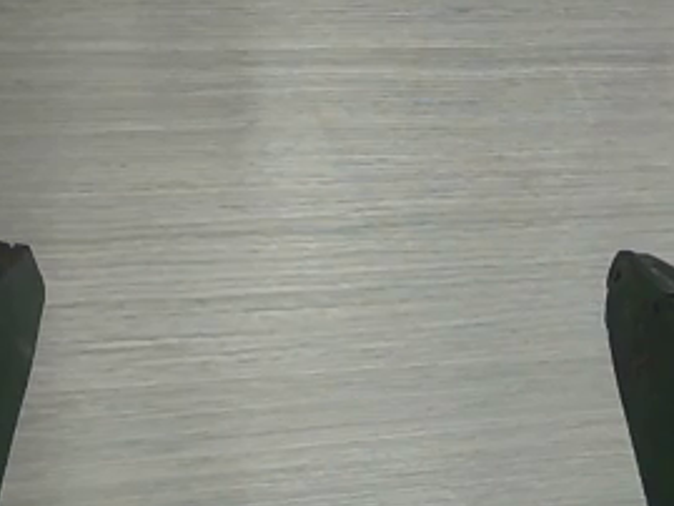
(1) Depth of the spot at (331, 211) from the viewer? I need it in mm. Leave out the unit.
Solution: 385
(2) Depth of the spot at (502, 284) from the viewer? I need it in mm. Leave out the unit.
Solution: 405
(3) Depth of the spot at (121, 459) from the viewer? I need it in mm. Leave out the unit.
Solution: 392
